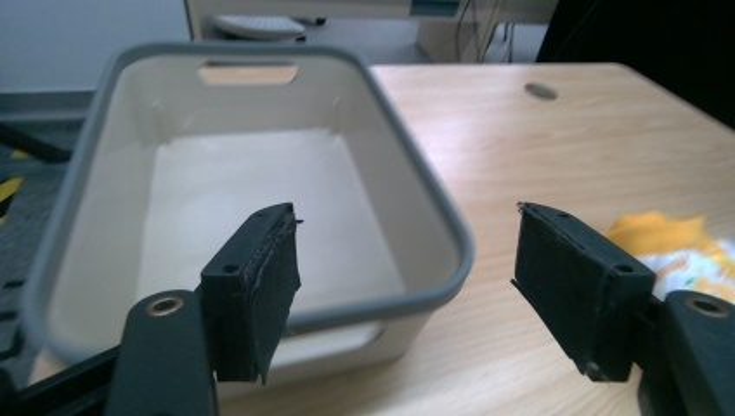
<question>Of the two, the empty bin at <434, 200> and the spot at <650, 33>, which one is farther back?</question>
<answer>The spot at <650, 33></answer>
<question>Of the two, the spot at <312, 111> and the garment at <676, 247>, which one is farther back?</question>
<answer>The spot at <312, 111></answer>
<question>Of the two, the spot at <312, 156> and the spot at <132, 233>, which one is farther back?</question>
<answer>The spot at <312, 156></answer>
<question>Of the two, the spot at <240, 26> and the spot at <626, 234>, which one is farther back?</question>
<answer>The spot at <240, 26></answer>
<question>The spot at <117, 184> — depth? A rough figure will do.</question>
<answer>25 cm</answer>
